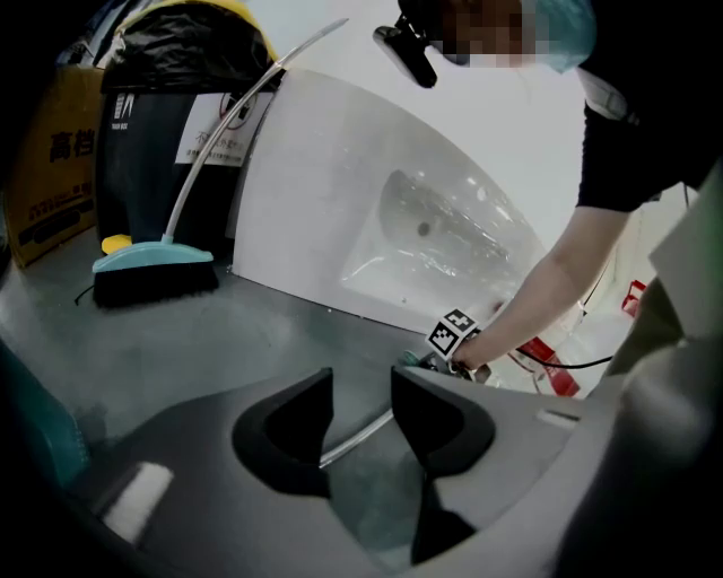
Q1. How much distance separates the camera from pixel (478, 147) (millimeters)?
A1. approx. 266 millimeters

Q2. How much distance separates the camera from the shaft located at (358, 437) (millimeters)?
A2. approx. 233 millimeters

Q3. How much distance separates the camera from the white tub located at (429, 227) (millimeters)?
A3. approx. 379 millimeters

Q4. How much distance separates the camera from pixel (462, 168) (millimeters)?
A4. approx. 291 millimeters

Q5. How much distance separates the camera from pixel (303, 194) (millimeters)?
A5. approx. 308 millimeters

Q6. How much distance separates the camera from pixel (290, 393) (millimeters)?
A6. approx. 62 millimeters

